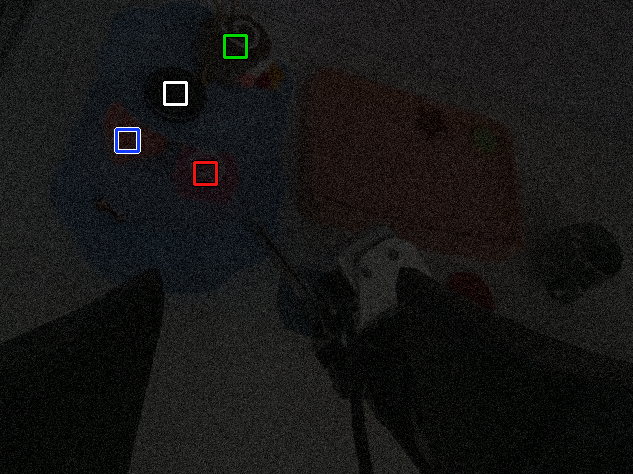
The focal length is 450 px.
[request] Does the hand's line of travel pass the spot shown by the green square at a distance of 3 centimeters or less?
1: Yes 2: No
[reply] 2: No
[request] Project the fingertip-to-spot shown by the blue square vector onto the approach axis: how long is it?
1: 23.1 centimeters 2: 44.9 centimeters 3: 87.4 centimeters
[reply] 1: 23.1 centimeters
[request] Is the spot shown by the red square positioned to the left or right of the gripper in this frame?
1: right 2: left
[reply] 2: left
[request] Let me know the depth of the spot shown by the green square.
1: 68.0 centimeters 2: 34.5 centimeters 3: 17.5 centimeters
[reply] 2: 34.5 centimeters
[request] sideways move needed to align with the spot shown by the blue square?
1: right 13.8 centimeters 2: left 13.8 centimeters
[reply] 2: left 13.8 centimeters
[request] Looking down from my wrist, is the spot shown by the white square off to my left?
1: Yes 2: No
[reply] 1: Yes
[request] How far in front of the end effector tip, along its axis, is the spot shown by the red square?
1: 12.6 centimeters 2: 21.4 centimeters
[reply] 2: 21.4 centimeters
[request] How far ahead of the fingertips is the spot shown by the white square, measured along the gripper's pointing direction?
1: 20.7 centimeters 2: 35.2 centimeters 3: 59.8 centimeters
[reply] 1: 20.7 centimeters
